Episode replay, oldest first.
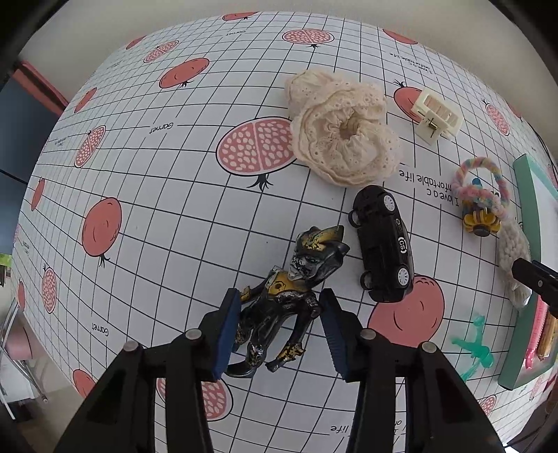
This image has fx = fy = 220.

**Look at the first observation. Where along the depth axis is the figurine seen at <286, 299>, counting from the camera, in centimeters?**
Roughly 10.0 cm.

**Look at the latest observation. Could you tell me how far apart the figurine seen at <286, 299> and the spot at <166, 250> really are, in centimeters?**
It's about 10.6 cm.

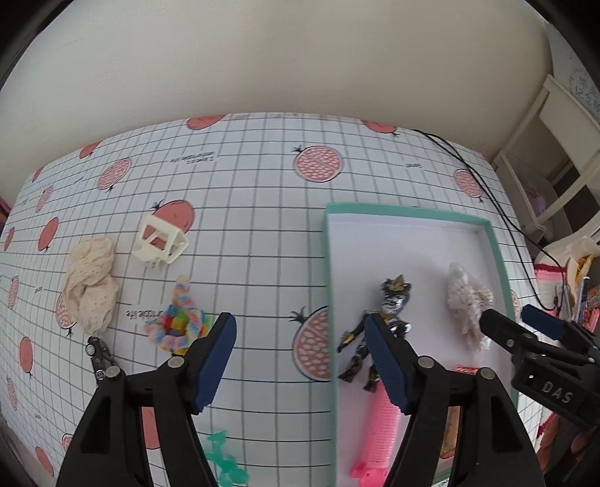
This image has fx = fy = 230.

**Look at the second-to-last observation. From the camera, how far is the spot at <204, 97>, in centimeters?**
The camera is 17.9 cm from the spot at <204, 97>.

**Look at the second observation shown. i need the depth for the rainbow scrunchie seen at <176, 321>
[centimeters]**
17.0 cm.

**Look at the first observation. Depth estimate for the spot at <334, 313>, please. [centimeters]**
Close to 8.7 cm.

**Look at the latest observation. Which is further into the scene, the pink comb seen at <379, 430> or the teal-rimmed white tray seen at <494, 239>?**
My answer is the teal-rimmed white tray.

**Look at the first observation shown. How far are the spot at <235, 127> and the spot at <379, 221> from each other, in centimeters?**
13.9 cm or so.

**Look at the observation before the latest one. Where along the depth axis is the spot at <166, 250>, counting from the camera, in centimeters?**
15.2 cm from the camera.

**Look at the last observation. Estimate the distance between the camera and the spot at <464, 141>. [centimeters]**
Estimated at 36.4 cm.

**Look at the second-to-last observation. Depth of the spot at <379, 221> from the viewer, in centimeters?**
Estimated at 12.3 cm.

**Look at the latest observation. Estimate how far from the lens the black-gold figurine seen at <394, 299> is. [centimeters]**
Its depth is about 18.0 cm.

